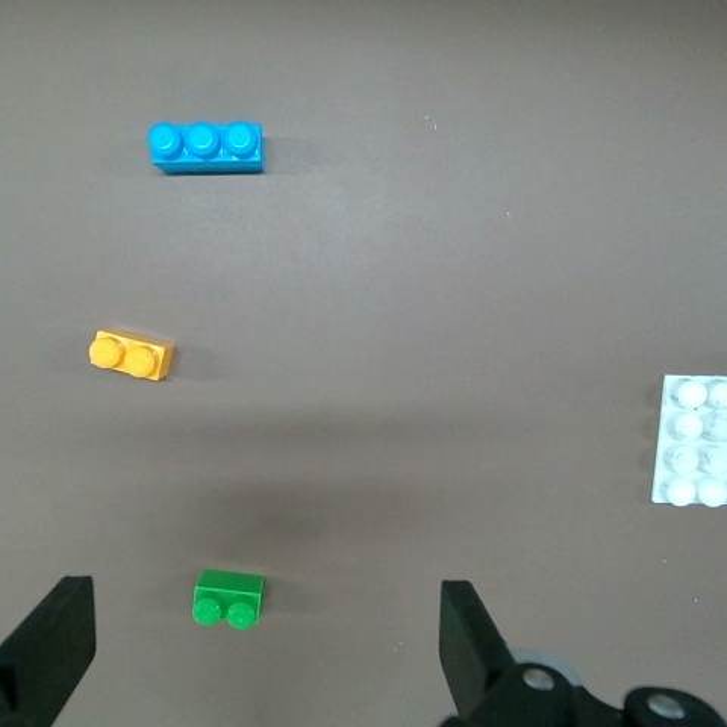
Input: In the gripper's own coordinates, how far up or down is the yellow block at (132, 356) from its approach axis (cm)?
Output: Up: 4.3 centimeters.
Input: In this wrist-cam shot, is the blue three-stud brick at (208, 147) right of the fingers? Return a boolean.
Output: False
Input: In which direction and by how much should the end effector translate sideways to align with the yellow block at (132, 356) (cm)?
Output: Left: 14.3 centimeters.
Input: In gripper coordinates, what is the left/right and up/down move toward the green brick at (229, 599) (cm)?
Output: Left: 6.3 centimeters, down: 18.4 centimeters.
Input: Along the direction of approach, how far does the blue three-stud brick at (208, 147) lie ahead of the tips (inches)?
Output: Approx. 13.5 inches.
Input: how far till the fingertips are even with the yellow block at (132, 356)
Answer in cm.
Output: Approx. 35.2 centimeters.
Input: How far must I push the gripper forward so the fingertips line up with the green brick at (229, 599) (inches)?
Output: Approx. 14.4 inches.
